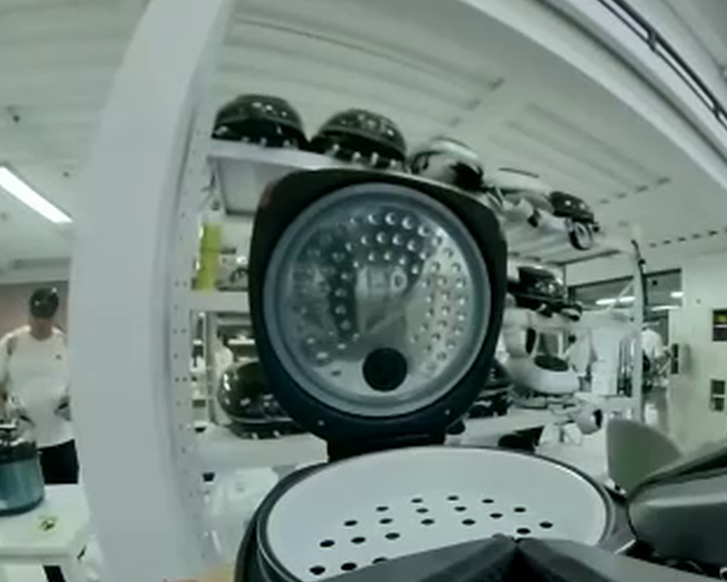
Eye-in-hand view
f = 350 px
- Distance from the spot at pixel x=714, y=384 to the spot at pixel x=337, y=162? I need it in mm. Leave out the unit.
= 4449
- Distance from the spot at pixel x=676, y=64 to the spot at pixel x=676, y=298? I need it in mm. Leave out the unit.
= 3203
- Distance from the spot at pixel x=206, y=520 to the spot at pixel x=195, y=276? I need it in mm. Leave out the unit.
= 660
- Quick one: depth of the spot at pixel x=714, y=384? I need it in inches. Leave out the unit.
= 101.5
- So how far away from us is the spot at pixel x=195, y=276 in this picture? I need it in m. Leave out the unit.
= 1.024
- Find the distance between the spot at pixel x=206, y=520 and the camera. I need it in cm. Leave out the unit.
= 91.7
